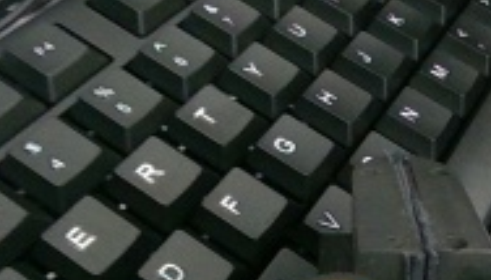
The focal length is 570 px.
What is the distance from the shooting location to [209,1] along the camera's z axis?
6.20 inches

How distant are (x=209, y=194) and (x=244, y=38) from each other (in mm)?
49

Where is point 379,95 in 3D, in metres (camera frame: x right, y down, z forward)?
(0.036, -0.012, 0.147)

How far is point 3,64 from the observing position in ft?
0.471

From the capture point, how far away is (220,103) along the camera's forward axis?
5.41 inches

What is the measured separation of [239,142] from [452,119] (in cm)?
5.6

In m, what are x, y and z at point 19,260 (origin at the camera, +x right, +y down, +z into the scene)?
(-0.043, 0.023, 0.117)

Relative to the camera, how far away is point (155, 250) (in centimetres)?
12.0

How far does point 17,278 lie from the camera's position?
0.111m

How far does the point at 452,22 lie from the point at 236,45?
0.069 metres

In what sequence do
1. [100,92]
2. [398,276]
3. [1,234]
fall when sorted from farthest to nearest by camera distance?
1. [100,92]
2. [1,234]
3. [398,276]

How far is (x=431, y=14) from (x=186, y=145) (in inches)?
3.36

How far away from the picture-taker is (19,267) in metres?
0.114

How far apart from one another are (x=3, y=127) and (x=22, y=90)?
0.012m

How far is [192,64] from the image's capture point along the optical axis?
144 mm

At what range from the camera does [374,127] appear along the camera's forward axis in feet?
0.470

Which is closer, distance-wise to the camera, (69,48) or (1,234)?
(1,234)

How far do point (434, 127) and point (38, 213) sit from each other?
0.301ft

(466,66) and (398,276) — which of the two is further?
(466,66)

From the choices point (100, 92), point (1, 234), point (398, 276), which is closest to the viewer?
point (398, 276)

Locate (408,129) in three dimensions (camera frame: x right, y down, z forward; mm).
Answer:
(41, -3, 138)

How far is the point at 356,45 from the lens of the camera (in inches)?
6.02

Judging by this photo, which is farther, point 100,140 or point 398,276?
point 100,140
